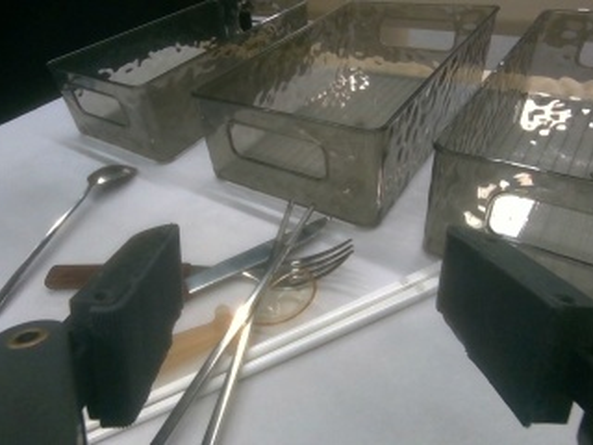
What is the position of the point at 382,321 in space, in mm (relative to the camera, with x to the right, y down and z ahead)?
(47, 55, 225)

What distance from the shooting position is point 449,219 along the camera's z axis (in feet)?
0.762

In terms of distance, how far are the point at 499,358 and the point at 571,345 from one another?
0.050 ft

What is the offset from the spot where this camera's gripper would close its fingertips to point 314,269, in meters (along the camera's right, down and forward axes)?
(0.008, 0.023, 0.138)

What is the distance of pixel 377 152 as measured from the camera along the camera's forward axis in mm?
241

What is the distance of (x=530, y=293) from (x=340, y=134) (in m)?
0.180

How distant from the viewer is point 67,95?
1.312 feet

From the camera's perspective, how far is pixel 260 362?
0.686ft

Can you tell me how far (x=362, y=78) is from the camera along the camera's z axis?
0.470m

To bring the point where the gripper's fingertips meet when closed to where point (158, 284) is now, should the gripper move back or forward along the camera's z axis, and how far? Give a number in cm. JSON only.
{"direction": "back", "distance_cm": 3.1}

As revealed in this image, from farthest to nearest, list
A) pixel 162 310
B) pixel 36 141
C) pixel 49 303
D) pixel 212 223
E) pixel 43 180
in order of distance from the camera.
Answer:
pixel 36 141, pixel 43 180, pixel 212 223, pixel 49 303, pixel 162 310

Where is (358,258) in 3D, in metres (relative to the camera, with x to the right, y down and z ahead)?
(0.039, 0.023, 0.261)

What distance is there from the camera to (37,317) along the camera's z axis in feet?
0.801

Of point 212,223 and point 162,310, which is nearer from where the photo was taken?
point 162,310

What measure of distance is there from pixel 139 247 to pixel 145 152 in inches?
12.59

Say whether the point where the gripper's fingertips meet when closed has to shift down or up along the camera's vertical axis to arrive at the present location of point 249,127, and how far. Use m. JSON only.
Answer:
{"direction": "up", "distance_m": 0.073}

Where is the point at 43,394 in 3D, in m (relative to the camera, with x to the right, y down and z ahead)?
(-0.032, 0.022, 0.049)

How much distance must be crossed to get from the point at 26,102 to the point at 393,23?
820mm

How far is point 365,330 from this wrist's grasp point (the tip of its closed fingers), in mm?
125

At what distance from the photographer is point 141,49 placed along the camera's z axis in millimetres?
471

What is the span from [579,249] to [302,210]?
0.570 feet

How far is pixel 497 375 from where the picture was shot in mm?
83

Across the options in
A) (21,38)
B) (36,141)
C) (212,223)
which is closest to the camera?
(212,223)

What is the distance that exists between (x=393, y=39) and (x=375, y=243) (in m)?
0.287

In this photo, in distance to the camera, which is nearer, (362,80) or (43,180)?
(43,180)

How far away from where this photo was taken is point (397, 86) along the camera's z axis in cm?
44.8

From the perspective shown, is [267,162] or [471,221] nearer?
[471,221]
